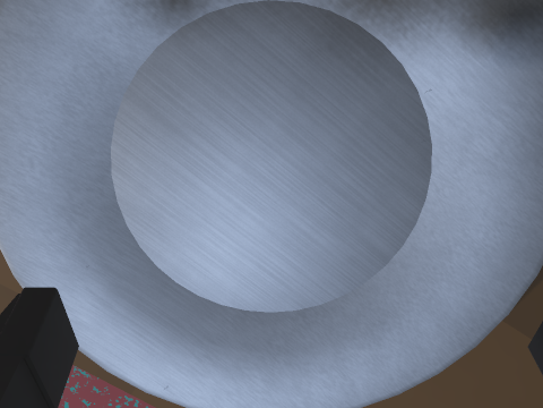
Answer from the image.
Does the plate @ [277, 183] lie beyond 0.5 m of the camera?
=> no
Does the surface at [287, 371] lie beyond 0.1 m of the camera?
=> yes
Does the surface at [477, 57] lie beyond 0.1 m of the camera?
=> yes
Does the surface at [324, 238] lie beyond 0.55 m of the camera?
=> no
Does the surface at [508, 359] lie beyond 0.2 m of the camera?
=> yes
Does the surface at [416, 117] lie beyond 0.1 m of the camera?
=> yes
Determine whether the surface at [76, 44] is positioned at a distance of less than 0.4 m from the camera.
=> yes
